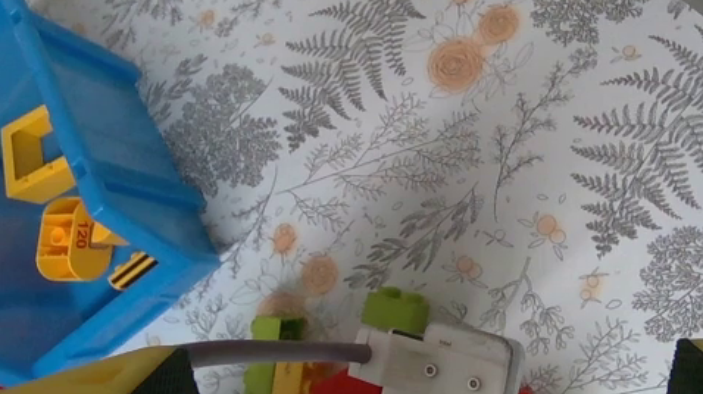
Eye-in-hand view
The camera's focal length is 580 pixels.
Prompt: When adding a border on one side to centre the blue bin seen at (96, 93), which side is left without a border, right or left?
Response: right

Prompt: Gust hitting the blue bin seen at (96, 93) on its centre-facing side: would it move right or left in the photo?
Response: left

